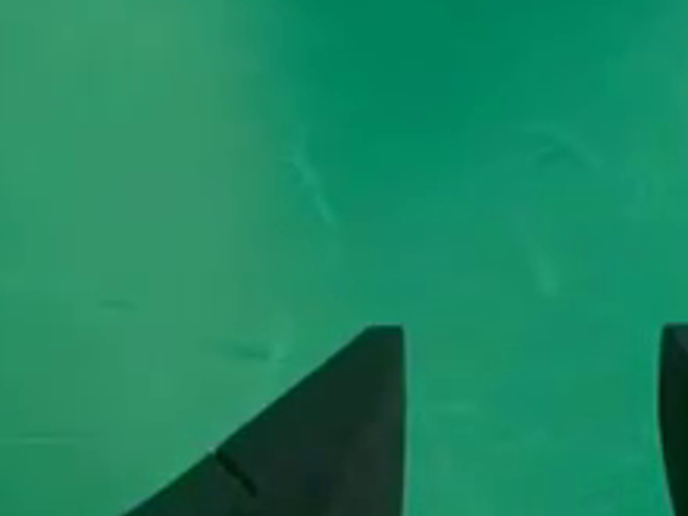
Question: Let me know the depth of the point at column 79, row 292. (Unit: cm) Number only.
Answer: 20.4

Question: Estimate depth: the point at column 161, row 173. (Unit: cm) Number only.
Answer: 21.6

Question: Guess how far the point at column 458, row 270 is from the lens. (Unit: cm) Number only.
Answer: 22.5

